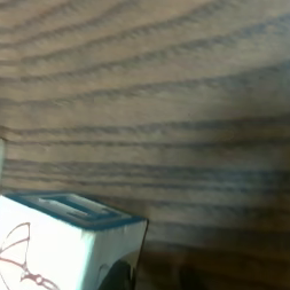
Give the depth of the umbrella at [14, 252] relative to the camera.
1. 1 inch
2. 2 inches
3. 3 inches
3
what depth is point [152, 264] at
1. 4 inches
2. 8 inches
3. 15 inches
1
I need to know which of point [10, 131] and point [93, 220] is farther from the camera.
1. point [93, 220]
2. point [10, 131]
2
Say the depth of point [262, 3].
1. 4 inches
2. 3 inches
1
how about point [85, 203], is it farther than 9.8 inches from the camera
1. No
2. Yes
1
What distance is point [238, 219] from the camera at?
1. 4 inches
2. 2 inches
1
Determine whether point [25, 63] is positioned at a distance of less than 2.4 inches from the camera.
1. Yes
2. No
2
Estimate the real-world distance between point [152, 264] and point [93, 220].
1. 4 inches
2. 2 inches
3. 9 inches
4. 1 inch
4
